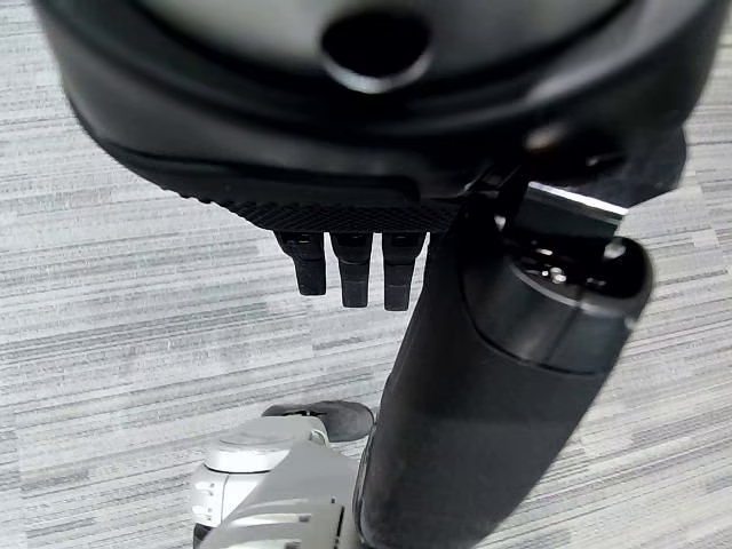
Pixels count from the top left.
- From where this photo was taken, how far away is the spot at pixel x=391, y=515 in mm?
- Approximately 91 mm
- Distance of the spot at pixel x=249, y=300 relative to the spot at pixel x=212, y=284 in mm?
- Approximately 66 mm
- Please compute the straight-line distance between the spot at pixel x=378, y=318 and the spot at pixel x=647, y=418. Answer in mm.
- Approximately 548 mm
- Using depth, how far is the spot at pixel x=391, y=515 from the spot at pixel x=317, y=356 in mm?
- Approximately 500 mm
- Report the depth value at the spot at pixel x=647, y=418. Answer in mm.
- Approximately 657 mm
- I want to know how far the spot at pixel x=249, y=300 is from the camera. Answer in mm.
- Approximately 573 mm
